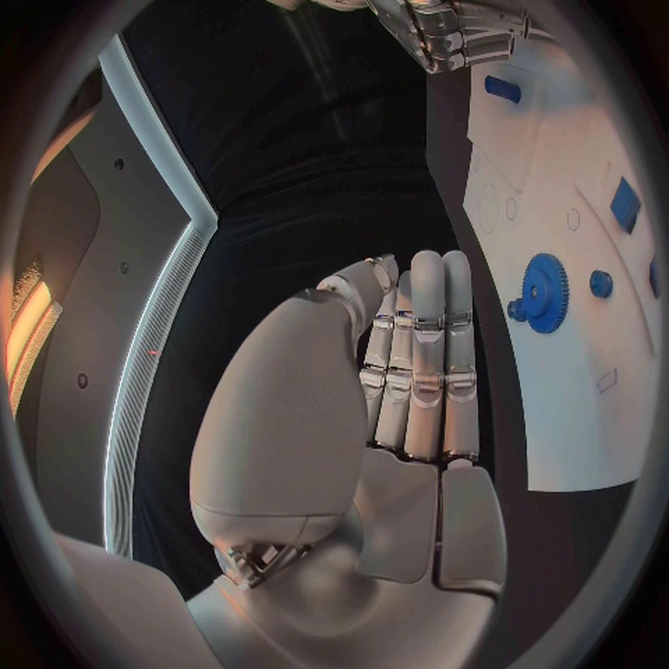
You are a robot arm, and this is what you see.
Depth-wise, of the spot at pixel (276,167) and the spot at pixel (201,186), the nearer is the spot at pixel (276,167).
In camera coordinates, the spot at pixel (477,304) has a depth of 11 inches.
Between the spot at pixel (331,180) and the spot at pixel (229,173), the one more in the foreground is the spot at pixel (331,180).
